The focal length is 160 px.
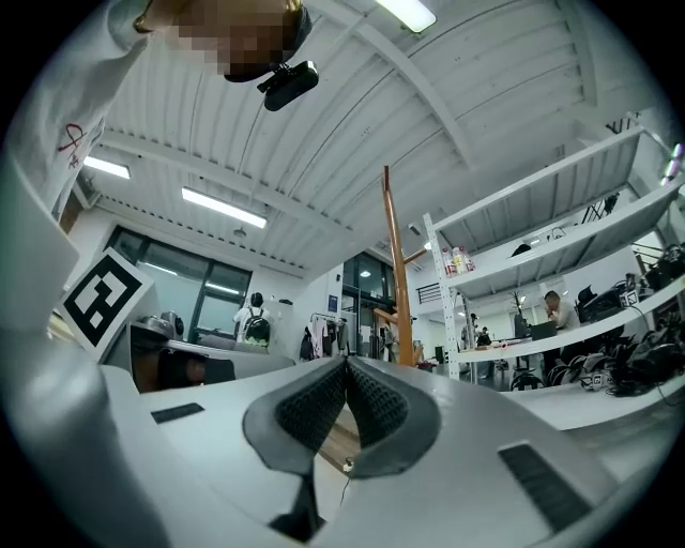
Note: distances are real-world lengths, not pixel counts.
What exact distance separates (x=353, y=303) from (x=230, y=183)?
4381 mm

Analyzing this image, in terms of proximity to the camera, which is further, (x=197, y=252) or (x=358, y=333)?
(x=358, y=333)

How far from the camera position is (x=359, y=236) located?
2.525 meters

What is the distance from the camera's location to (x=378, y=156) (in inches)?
59.12

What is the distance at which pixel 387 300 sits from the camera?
6332 millimetres

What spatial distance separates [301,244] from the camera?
306.4 cm

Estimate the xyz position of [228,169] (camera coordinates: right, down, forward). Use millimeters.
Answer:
(-1491, -1349, 1559)

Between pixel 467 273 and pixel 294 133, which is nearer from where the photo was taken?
pixel 467 273

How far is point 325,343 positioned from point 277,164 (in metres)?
3.410

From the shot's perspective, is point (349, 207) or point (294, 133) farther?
point (349, 207)

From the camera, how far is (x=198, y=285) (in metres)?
2.705

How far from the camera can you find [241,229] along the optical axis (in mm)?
2136

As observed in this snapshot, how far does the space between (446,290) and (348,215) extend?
1.887 metres

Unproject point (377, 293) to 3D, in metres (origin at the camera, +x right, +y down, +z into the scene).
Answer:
(1.190, 0.682, 6.151)

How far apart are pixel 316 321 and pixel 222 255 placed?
8.404 ft

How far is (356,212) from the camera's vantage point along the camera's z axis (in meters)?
2.285

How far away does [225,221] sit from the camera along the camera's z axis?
96.88 inches
